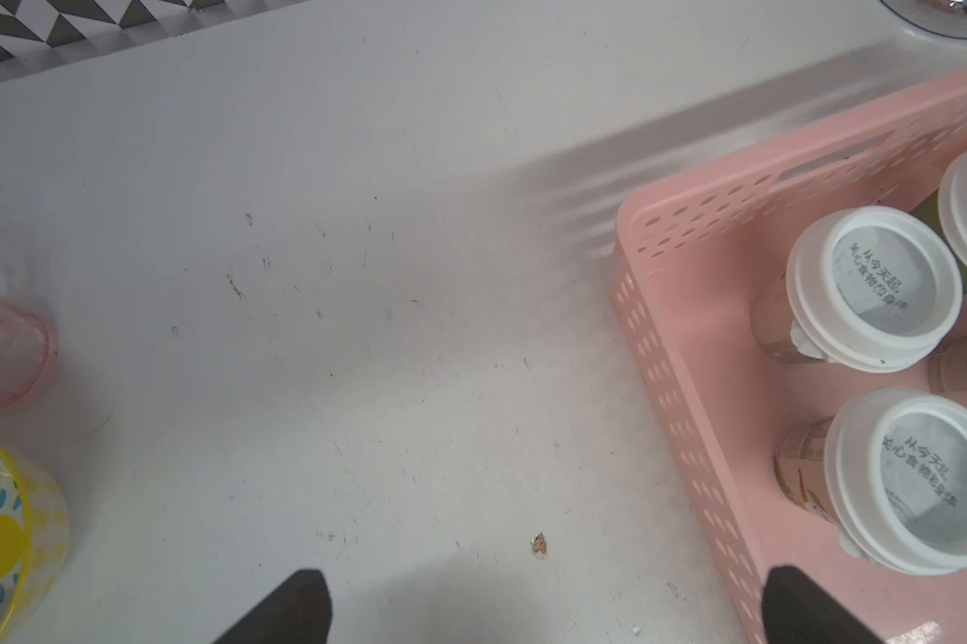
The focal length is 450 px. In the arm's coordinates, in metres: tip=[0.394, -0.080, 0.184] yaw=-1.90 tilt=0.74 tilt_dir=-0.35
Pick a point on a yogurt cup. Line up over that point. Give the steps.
Yogurt cup: at (898, 468)
Where the gripper would land: (511, 495)
Gap right in the image ≈ 0.162 m
Gap up in the image ≈ 0.015 m
Image right, in the arm's axes = (cos(yaw), sin(yaw)) = (cos(-1.90), sin(-1.90)) = (-0.323, -0.946)
Image up, in the arm's axes = (-sin(yaw), cos(yaw)) = (0.946, -0.323)
Move = gap right · image right + gap up · image up = 0.162 · (-0.323, -0.946) + 0.015 · (0.946, -0.323) = (-0.038, -0.158) m
Target = tip + move = (0.394, -0.080) + (-0.038, -0.158) = (0.356, -0.238) m
Length of the move = √((-0.038)² + (-0.158)²) = 0.163 m
Lined up before moving (within 0.02 m)? 0.163 ≥ 0.02, so no
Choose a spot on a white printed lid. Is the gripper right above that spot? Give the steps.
White printed lid: at (875, 294)
Where the gripper would land: (511, 495)
Gap right in the image ≈ 0.169 m
Gap up in the image ≈ 0.088 m
Image right, in the arm's axes = (cos(yaw), sin(yaw)) = (cos(-1.90), sin(-1.90)) = (-0.323, -0.946)
Image up, in the arm's axes = (-sin(yaw), cos(yaw)) = (0.946, -0.323)
Move = gap right · image right + gap up · image up = 0.169 · (-0.323, -0.946) + 0.088 · (0.946, -0.323) = (0.029, -0.188) m
Target = tip + move = (0.394, -0.080) + (0.029, -0.188) = (0.423, -0.268) m
Length of the move = √(0.029² + (-0.188)²) = 0.190 m
Lined up (within 0.02 m)? 0.190 ≥ 0.02, so no
